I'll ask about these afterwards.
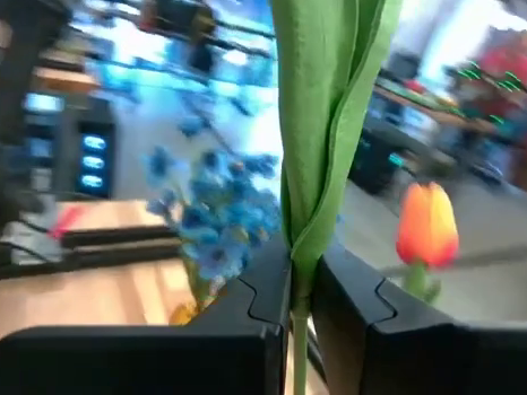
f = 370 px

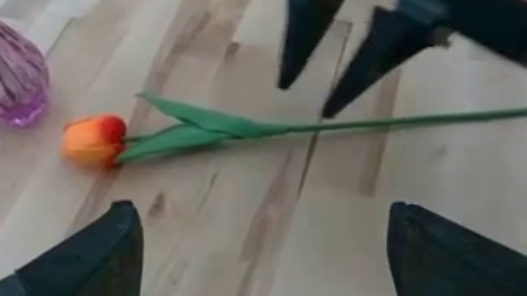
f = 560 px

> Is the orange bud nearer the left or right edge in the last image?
left
